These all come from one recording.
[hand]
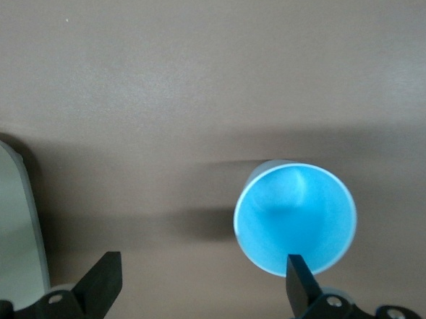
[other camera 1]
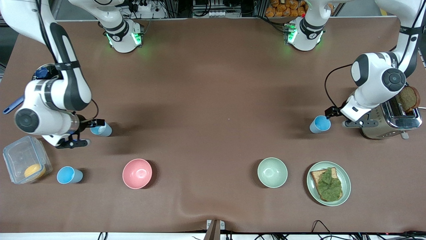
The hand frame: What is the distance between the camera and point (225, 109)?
Around 25.2 centimetres
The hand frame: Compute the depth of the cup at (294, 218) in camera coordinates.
Around 24.9 centimetres
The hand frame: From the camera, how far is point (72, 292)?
Around 11.4 centimetres
